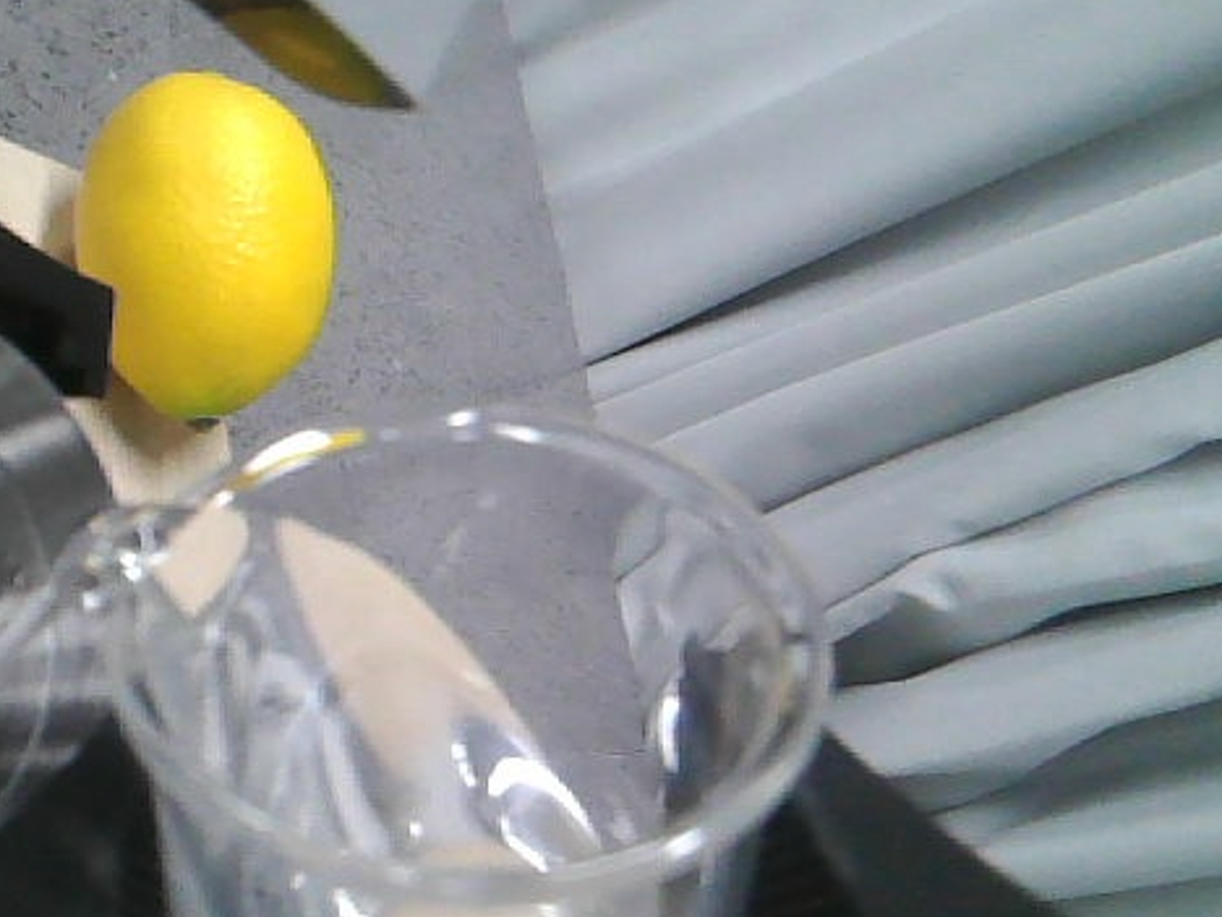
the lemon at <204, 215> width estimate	61 mm
